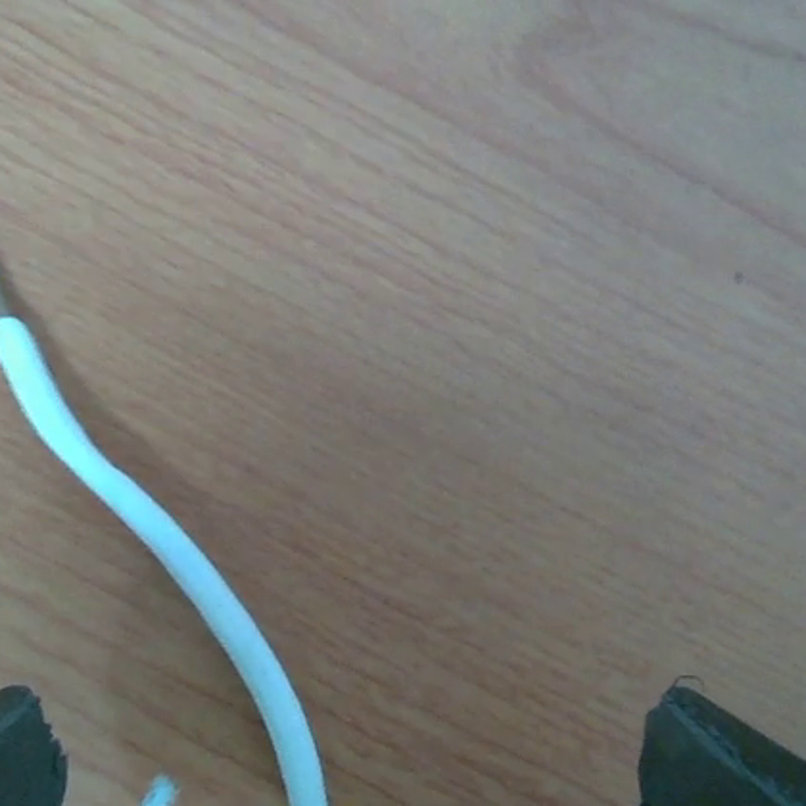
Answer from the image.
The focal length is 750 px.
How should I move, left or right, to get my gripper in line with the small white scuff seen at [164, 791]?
left

